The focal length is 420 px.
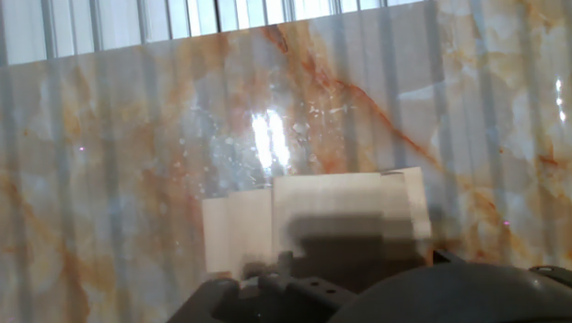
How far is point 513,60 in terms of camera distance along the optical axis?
1.316 feet

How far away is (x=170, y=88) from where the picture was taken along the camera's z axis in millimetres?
398

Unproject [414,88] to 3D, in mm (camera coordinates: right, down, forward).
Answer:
(123, -70, 400)

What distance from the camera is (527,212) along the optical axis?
0.40 m

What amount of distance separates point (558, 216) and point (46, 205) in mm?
485

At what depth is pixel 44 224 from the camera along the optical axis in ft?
1.29

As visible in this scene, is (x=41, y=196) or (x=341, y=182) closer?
(x=341, y=182)

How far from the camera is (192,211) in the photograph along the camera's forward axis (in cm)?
39.5

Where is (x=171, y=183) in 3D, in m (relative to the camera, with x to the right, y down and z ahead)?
(-0.108, 0.020, 0.395)

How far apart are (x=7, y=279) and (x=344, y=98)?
358 millimetres

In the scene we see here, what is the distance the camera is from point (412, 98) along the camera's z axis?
1.310ft

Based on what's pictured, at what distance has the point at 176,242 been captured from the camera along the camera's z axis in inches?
15.50

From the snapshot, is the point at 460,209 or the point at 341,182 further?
the point at 460,209

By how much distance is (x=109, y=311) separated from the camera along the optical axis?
391 millimetres

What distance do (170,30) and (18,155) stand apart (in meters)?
0.18

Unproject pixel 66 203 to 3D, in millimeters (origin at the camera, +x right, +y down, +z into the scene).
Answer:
(-205, 39, 394)

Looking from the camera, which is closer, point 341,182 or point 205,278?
point 341,182

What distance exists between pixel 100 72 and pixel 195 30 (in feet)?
0.32

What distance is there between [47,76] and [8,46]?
0.156 feet

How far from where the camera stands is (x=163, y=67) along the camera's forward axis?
39.9 cm

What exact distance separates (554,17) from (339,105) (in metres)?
0.23
